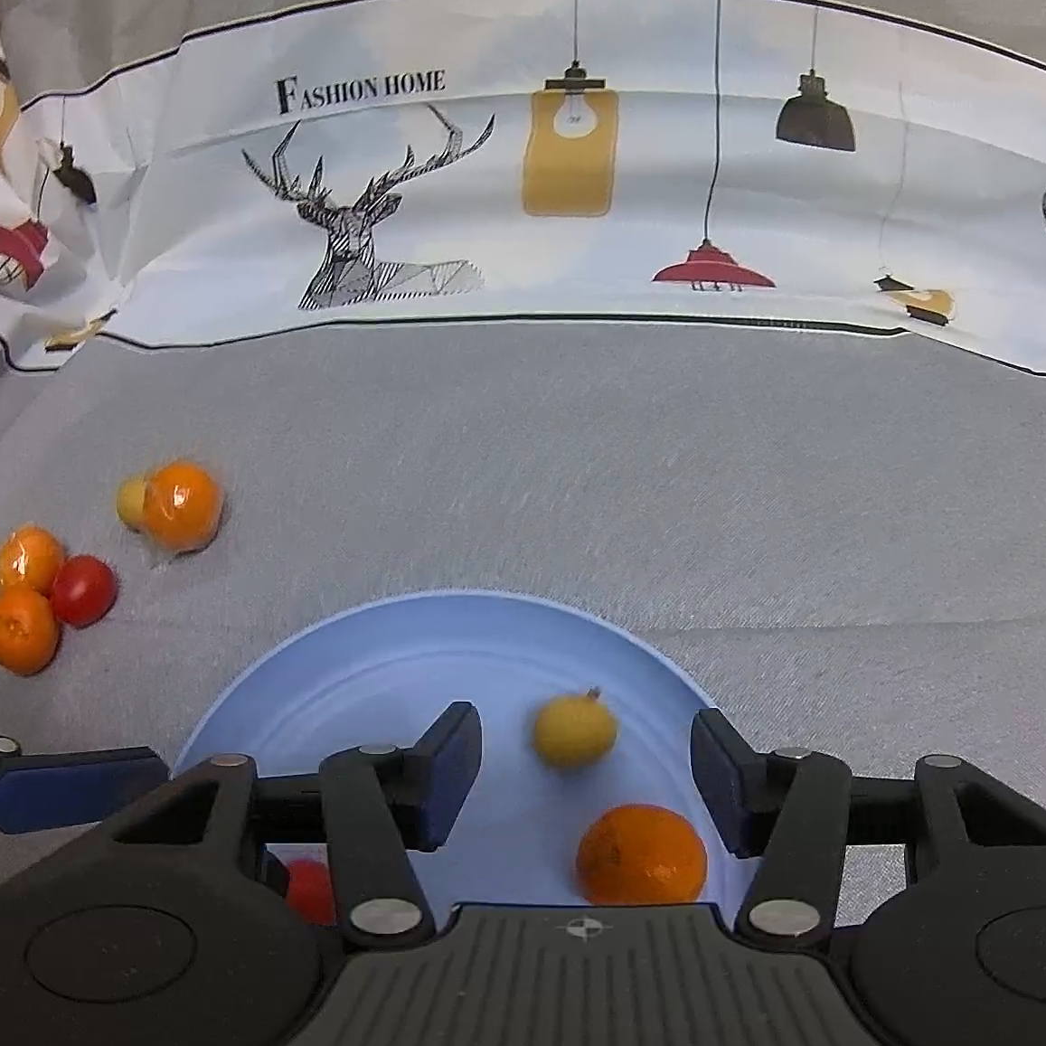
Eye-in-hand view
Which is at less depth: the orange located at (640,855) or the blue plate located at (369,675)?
the orange
